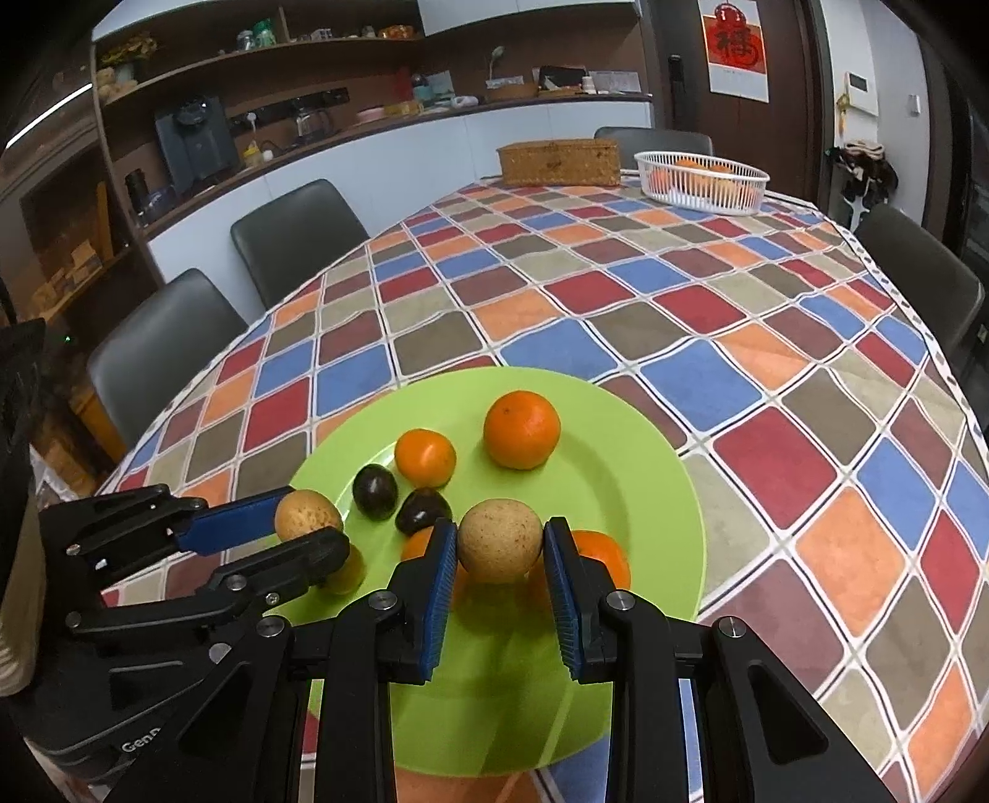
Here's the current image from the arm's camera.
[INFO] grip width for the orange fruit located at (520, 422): 1.5 in
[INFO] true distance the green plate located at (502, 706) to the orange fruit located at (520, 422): 5.1 in
